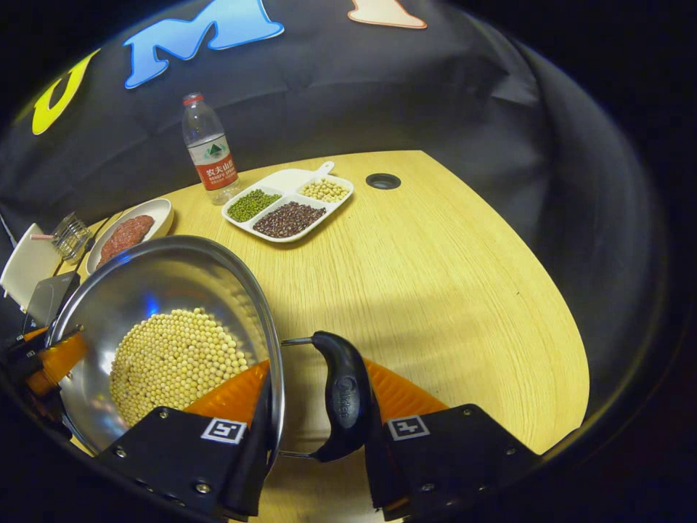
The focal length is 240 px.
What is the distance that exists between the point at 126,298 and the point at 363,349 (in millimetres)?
244

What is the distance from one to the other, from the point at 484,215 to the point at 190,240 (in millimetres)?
338

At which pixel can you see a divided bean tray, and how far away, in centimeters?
[287, 207], 28.6 centimeters

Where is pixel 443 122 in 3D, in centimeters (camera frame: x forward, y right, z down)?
(38.4, 21.8, -33.3)

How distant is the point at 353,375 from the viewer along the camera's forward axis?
3.89 inches

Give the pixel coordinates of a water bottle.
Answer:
(207, 156)

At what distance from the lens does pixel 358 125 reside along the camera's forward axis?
387 millimetres

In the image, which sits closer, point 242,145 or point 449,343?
point 449,343

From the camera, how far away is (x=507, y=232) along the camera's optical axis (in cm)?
24.4

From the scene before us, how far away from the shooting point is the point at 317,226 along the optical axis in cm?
27.0

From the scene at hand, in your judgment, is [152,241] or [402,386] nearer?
[402,386]

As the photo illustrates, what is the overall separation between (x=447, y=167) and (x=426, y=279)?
0.406 m

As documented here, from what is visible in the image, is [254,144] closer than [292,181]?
No

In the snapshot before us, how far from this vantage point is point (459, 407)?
6.8 cm

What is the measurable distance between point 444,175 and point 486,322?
0.960 feet

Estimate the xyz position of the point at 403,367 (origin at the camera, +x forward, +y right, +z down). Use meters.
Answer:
(0.148, 0.042, 0.085)

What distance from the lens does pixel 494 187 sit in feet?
1.489

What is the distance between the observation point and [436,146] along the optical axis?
0.433 metres

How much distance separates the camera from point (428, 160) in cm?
39.9
